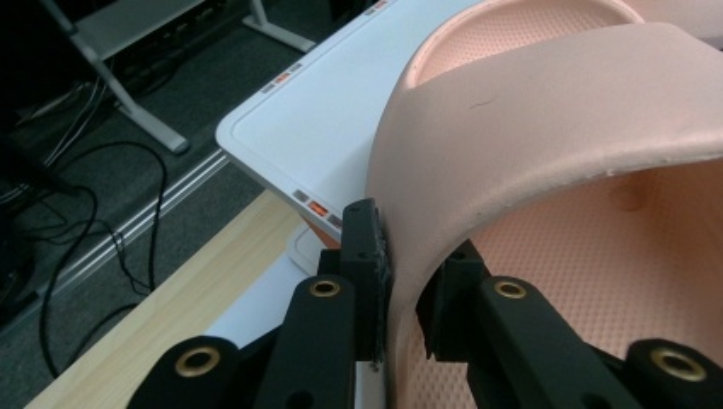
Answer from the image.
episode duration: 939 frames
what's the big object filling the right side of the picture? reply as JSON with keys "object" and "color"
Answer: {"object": "slipper", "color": "light pink"}
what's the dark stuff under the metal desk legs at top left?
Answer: The desk legs are standing on a dark grey carpeted floor.
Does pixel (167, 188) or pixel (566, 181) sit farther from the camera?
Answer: pixel (167, 188)
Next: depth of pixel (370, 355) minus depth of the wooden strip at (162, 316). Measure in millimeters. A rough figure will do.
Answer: -298
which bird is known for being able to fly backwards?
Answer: the hummingbird
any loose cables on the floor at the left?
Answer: Yes, there are black cables lying on the floor at the left.
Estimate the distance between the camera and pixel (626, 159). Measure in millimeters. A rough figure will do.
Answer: 65
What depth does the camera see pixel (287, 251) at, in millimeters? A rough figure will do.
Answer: 367
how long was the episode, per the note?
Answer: The episode lasted 939 frames.
